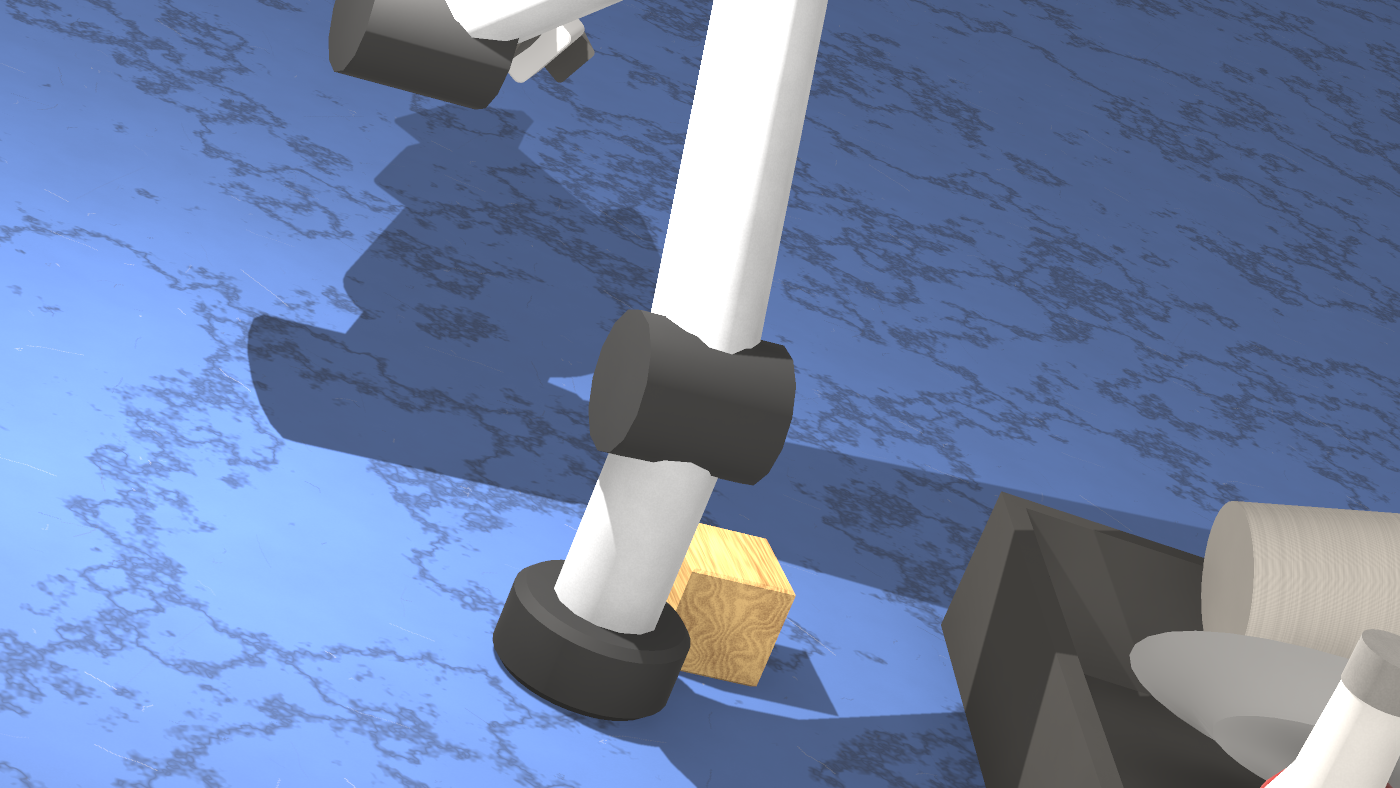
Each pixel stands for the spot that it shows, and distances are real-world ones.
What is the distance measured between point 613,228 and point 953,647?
465mm

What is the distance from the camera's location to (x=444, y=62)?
1477mm

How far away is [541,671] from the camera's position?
4.731 ft

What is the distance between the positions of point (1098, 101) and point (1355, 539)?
1156 millimetres

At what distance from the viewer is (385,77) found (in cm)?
148.3

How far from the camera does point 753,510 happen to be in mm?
1715

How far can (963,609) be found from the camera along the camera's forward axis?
164.6 centimetres

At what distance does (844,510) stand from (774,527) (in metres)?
0.065

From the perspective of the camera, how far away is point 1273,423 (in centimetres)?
214.9

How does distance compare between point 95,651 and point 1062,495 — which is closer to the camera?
point 95,651

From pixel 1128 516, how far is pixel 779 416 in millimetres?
532

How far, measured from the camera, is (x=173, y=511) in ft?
4.847

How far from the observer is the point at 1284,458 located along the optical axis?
2096mm

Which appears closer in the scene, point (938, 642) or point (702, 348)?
point (702, 348)

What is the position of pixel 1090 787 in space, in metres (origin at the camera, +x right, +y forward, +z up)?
(0.157, 1.401, -0.158)

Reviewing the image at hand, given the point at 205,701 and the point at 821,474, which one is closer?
the point at 205,701

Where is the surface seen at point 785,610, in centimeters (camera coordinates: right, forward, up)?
(3.7, 151.8, -9.4)
